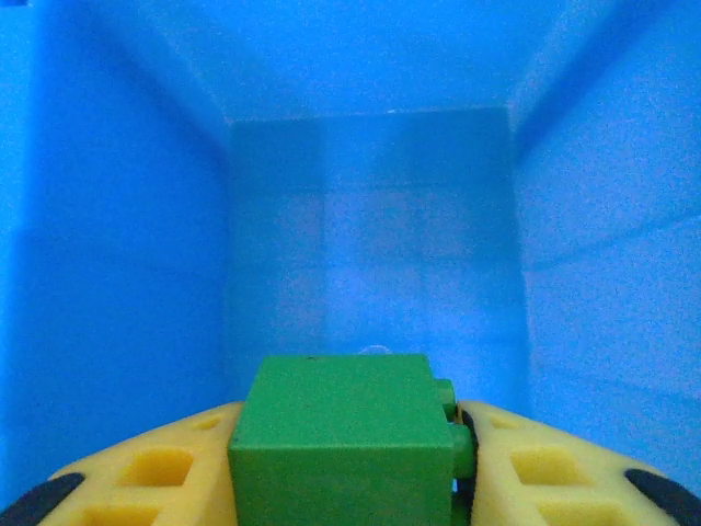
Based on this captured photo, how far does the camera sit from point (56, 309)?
3.51 inches

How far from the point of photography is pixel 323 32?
0.460 feet

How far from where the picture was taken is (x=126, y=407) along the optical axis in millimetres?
111

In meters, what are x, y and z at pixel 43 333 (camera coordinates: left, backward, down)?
(0.061, -0.085, 0.014)

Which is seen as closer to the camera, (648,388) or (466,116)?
(648,388)

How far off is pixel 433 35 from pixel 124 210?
0.112 m

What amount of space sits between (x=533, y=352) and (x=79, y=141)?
0.544 feet

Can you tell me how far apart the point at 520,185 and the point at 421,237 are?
0.046 metres

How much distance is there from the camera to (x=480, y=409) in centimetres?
8.4

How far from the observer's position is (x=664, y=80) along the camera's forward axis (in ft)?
0.307

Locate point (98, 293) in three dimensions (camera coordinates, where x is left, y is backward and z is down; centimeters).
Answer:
(5.9, -10.2, 0.7)

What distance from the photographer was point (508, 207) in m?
0.182

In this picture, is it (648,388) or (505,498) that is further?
(648,388)

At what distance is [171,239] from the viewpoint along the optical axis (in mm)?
139

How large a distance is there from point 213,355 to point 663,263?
0.487ft

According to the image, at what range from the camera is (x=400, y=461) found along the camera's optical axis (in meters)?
0.071

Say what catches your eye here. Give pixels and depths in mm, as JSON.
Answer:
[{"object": "green lego", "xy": [345, 439], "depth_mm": 72}]
